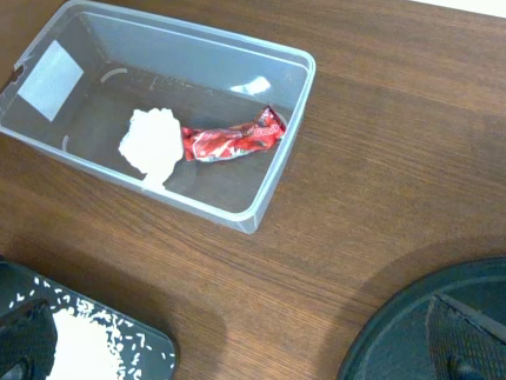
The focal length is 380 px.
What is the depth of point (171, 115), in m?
0.444
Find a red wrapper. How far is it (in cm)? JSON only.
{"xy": [212, 145], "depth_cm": 43.4}
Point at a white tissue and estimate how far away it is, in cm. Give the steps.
Pixel: (152, 151)
Opposite edges: (141, 172), (168, 109)
Apparent span = sqrt((168 - 141)^2 + (172 - 109)^2) = 69 px
True span ≈ 8.0 cm
Depth = focal length * true span / apparent span = 380 * 8.0 / 69 = 44.1 cm
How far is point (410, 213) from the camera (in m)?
0.404
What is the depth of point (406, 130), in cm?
44.1
